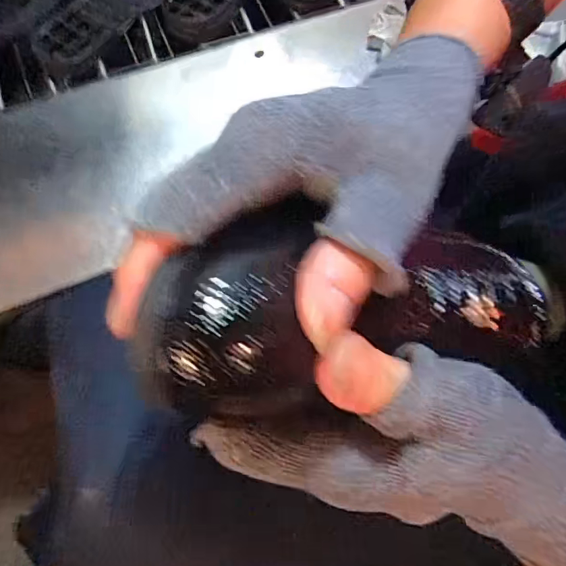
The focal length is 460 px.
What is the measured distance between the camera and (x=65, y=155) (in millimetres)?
468

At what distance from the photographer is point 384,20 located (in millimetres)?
517

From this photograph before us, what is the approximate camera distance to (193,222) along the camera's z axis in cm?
15.0

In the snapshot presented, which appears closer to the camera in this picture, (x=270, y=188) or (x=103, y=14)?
(x=270, y=188)

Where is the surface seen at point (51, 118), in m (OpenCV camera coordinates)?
(-0.254, -0.180, 0.469)

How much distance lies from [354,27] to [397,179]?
451mm

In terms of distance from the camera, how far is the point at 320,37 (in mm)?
528

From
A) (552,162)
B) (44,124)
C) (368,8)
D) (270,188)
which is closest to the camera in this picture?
(270,188)

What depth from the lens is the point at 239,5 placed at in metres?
0.541

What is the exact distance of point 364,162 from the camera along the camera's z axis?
173 mm

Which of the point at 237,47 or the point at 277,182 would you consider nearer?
the point at 277,182

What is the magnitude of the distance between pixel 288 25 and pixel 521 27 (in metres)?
0.328

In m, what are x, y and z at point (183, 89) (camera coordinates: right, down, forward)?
(-0.119, -0.230, 0.513)

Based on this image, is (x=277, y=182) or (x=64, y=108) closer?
(x=277, y=182)

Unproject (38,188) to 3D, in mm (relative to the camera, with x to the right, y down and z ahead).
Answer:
(-254, -98, 453)

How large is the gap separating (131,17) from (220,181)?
52.4 centimetres

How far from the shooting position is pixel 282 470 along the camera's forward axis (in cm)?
19.7

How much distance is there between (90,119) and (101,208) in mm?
102

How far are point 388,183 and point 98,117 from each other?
42.4 centimetres

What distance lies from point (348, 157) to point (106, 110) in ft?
1.351

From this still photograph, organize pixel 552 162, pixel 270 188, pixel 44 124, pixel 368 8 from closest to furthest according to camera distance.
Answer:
pixel 270 188 < pixel 552 162 < pixel 44 124 < pixel 368 8

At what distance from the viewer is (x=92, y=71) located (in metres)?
0.515

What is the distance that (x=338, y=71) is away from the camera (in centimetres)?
53.5
